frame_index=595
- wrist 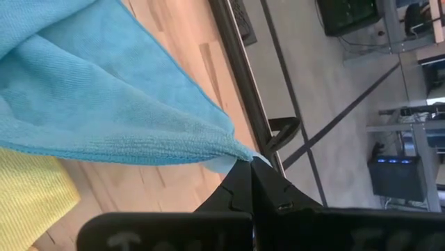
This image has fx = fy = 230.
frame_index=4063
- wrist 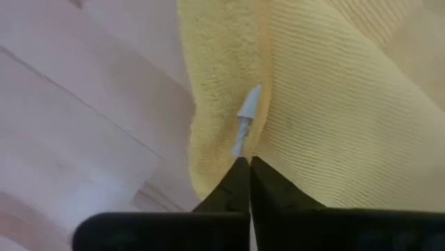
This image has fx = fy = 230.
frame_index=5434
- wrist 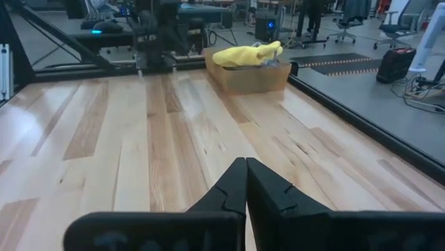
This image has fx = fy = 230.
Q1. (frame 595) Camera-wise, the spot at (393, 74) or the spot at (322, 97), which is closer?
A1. The spot at (322, 97).

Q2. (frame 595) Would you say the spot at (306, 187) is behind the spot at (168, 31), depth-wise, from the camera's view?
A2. Yes.

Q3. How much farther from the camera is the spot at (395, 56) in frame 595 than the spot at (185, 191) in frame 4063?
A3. 12 ft.

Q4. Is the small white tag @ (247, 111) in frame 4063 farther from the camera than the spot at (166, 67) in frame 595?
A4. No.

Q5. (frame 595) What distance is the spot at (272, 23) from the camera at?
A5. 6 ft.

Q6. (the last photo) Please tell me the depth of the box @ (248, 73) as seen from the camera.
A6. 2 ft.

